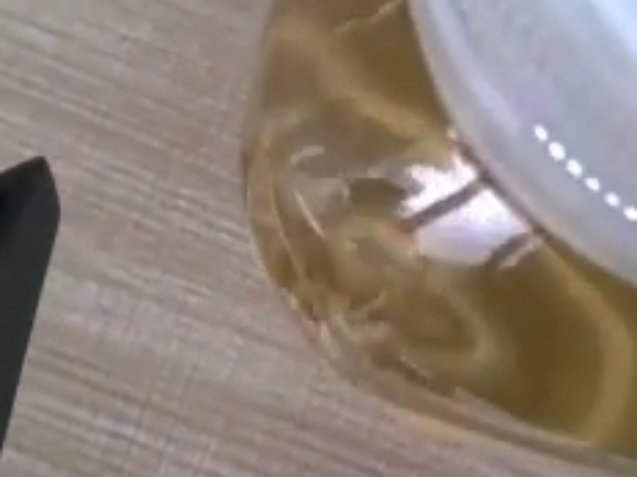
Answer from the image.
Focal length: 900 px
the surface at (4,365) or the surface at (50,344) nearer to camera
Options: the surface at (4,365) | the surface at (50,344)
the surface at (4,365)
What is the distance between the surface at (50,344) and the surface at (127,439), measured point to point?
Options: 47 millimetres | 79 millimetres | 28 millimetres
28 millimetres
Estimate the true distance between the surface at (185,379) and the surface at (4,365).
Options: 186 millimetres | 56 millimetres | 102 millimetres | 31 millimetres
102 millimetres
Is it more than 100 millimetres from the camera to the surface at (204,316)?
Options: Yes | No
Yes
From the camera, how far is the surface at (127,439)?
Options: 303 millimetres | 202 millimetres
202 millimetres
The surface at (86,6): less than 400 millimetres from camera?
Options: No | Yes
Yes
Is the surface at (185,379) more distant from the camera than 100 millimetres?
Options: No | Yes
Yes
